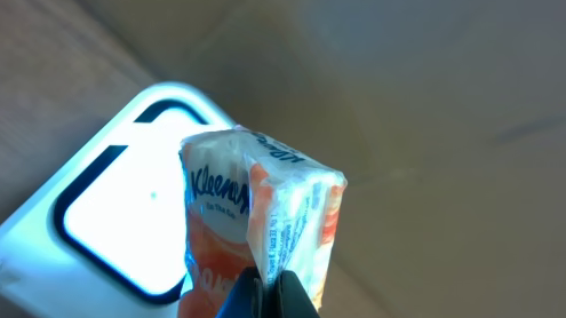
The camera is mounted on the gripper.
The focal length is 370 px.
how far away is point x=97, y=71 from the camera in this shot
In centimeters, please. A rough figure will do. 25 centimeters
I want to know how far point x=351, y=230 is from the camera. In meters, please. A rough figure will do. 0.31 meters
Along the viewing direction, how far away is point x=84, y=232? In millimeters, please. 159 millimeters
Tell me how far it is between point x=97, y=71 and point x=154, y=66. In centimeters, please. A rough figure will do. 4 centimeters
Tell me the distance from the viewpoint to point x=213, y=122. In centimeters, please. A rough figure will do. 19 centimeters
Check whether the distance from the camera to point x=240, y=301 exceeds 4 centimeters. Yes
